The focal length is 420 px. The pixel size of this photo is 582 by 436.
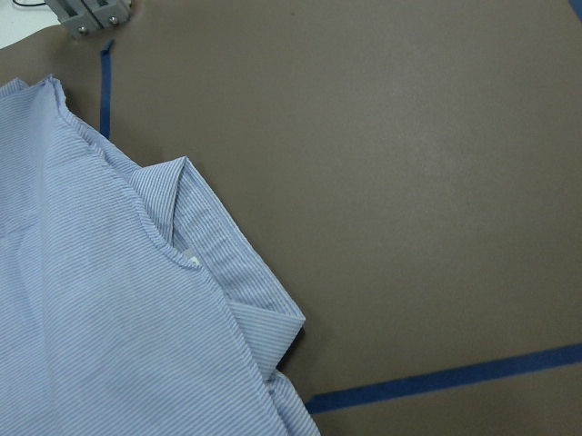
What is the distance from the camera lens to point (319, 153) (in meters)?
0.318

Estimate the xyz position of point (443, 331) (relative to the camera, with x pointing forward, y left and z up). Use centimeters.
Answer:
(25.2, -9.1, -6.9)

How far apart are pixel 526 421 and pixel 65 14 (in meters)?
0.488

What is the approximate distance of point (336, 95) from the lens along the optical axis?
335 mm

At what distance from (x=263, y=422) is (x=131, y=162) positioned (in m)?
0.227

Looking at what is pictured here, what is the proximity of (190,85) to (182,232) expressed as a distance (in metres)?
0.141

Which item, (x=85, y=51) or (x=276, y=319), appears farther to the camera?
(x=85, y=51)

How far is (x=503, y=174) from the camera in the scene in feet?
0.926

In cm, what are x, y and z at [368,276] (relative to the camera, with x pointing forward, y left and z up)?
(27.3, -5.0, -3.9)

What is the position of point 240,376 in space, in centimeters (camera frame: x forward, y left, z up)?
(25.4, 3.1, -9.7)

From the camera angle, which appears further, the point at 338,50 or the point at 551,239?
the point at 338,50

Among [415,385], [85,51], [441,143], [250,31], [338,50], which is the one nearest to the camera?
[415,385]

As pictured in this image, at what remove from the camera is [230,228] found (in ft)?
1.003

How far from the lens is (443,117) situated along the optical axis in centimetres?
30.8

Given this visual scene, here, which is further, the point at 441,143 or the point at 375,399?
the point at 441,143

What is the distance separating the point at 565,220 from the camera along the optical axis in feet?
0.862

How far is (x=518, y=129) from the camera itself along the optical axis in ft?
0.958

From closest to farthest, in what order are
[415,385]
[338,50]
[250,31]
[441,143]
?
[415,385]
[441,143]
[338,50]
[250,31]

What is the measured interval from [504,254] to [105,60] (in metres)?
0.387

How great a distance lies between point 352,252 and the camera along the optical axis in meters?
0.282

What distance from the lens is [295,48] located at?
0.363 metres

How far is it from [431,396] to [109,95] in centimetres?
35.9

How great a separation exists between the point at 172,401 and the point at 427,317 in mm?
165
